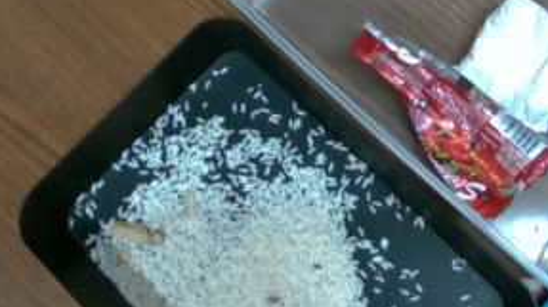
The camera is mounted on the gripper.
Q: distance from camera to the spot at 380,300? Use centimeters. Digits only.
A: 38.7
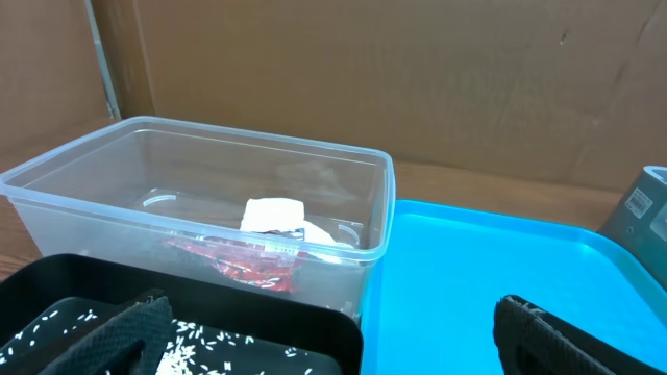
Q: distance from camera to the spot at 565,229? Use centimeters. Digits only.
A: 43.0
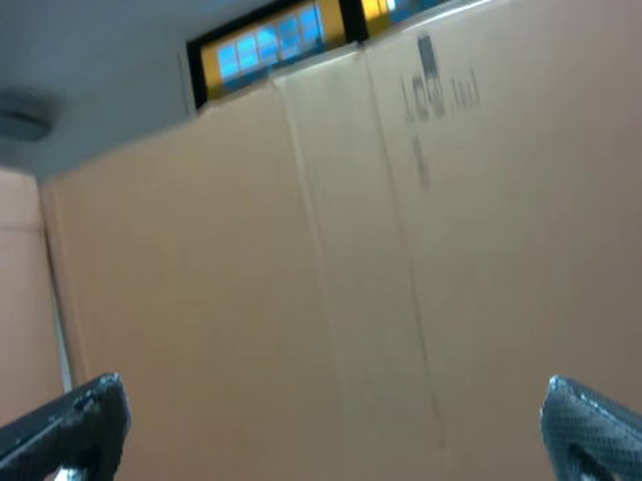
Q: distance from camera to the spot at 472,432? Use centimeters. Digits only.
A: 62.2
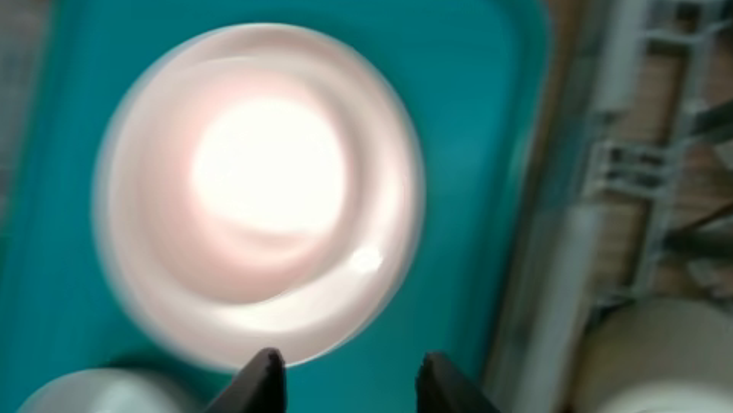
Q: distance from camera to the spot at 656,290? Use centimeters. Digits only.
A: 23.2
